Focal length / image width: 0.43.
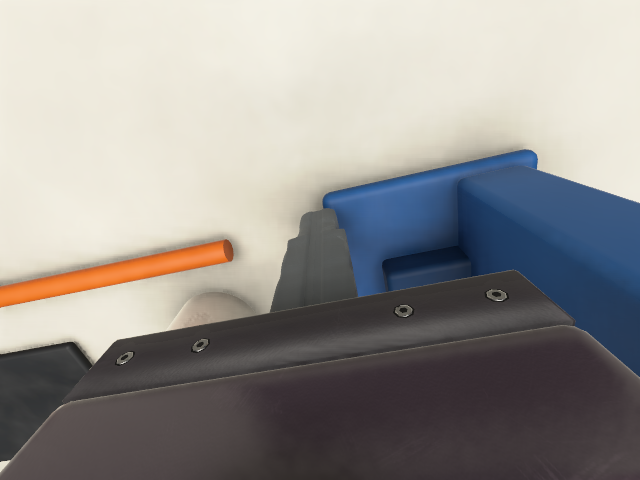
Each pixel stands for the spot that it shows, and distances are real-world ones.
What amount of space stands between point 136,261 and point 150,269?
0.013 m

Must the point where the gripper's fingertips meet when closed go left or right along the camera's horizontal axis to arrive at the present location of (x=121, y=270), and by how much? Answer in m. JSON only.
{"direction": "left", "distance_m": 0.139}

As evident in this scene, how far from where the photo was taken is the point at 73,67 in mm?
160

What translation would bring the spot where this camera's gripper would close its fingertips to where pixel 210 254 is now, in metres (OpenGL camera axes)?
(-0.074, -0.018, -0.008)

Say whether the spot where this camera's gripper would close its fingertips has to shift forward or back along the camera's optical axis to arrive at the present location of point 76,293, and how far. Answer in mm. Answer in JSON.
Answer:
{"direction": "forward", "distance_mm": 42}

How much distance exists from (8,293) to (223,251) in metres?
0.166

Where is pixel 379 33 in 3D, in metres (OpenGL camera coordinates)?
(0.031, 0.109, -0.152)

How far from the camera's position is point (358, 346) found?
2.39 inches

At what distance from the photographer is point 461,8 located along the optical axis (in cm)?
14.8

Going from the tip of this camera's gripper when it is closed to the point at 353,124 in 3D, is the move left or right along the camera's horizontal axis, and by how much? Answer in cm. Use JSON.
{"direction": "right", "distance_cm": 1.9}

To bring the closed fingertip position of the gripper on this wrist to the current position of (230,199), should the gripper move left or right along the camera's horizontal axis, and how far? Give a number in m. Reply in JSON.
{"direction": "left", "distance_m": 0.061}

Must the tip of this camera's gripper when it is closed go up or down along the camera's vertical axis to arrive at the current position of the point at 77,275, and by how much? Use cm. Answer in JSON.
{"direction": "down", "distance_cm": 3.3}

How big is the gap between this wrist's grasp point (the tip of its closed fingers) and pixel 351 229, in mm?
19

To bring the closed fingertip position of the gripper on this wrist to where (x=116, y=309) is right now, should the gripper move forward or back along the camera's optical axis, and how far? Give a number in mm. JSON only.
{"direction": "forward", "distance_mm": 49}

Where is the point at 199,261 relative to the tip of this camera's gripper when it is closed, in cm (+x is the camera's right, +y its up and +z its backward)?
(-8.2, -2.3, -1.0)

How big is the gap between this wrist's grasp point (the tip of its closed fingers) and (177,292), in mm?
129

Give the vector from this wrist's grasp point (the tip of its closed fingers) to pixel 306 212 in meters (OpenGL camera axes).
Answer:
(-0.010, 0.011, -0.011)

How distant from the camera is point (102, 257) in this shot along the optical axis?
8.40 inches

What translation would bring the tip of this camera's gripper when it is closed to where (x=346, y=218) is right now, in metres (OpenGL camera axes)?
(0.016, 0.006, 0.002)
